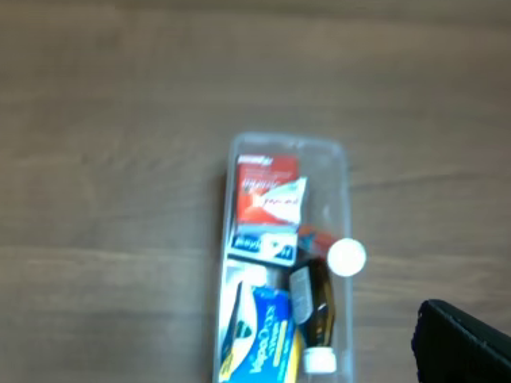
How far should the end effector advance along its axis to be level with the dark bottle at pixel (314,309) in inches? Roughly is fine. -> 10 inches.
Which way should I jog the tool to line it up with the dark bottle at pixel (314,309), left or right? -> Right.
